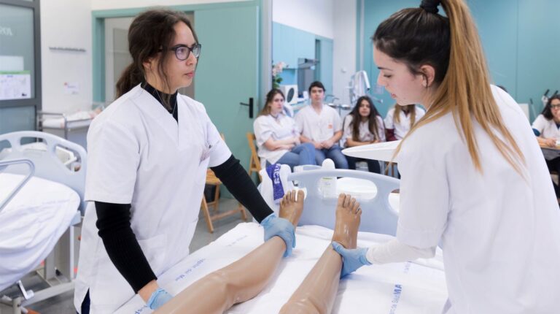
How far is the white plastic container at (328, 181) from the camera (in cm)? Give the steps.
Edge pixels: (328, 158), (327, 198)
True size ≈ 16.5 cm
Apparent size = √((328 - 327)² + (198 - 158)²) = 40 px
Focal length ≈ 500 px
Depth = focal length × true size / apparent size = 500 × 16.5 / 40 = 206.2 cm
